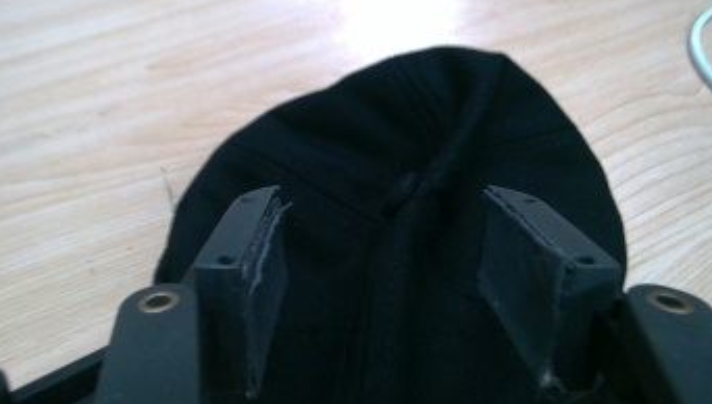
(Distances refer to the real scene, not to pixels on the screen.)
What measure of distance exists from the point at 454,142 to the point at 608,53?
5.72 inches

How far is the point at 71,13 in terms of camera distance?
0.970 feet

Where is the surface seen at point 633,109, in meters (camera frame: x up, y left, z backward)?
(0.054, -0.162, -0.270)

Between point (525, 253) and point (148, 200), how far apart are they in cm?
19.2

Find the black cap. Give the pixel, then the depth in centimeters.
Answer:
(394, 178), 22.9 centimeters

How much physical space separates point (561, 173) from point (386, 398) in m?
0.141

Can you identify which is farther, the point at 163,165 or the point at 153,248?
the point at 163,165

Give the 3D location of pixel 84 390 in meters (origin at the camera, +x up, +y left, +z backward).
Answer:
(-0.027, 0.039, -0.063)

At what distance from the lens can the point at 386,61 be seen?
25.4 cm

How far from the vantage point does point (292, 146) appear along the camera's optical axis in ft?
0.767

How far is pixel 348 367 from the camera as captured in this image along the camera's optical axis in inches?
7.16

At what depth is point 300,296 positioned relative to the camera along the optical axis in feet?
0.644

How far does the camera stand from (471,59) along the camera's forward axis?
0.252 meters

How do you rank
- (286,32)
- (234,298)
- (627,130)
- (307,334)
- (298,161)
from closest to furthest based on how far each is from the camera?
(234,298), (307,334), (298,161), (627,130), (286,32)

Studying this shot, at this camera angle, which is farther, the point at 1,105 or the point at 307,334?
the point at 1,105

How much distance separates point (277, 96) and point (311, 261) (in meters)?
0.108

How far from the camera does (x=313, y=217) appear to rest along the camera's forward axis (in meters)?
0.216

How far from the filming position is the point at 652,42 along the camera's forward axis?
302 mm
